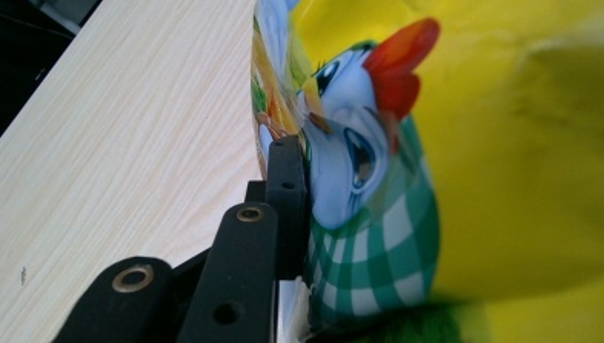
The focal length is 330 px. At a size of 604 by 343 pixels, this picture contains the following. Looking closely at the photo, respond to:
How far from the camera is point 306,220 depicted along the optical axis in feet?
0.303

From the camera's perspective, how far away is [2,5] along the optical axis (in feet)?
4.410

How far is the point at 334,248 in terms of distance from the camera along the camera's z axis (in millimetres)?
76

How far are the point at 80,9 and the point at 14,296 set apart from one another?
149.0 cm

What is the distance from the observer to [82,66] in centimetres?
36.9

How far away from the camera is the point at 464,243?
0.049 m

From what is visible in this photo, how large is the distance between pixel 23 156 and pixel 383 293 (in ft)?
1.412

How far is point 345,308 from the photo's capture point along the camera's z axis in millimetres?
71

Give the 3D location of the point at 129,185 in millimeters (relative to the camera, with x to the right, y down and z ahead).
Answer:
(-134, 11, 256)

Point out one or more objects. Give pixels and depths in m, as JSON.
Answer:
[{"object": "printed foil", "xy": [469, 173], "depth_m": 0.046}]

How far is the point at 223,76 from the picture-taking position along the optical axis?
10.07 inches

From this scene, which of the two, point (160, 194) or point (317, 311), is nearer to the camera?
point (317, 311)

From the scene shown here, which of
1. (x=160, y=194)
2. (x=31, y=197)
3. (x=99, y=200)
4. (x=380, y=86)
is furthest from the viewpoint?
(x=31, y=197)

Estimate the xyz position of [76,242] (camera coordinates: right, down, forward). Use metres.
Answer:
(-0.179, 0.056, 0.259)

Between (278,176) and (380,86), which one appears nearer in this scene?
(380,86)

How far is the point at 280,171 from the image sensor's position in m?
0.097

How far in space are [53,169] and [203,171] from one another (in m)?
0.194

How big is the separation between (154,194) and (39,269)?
127mm
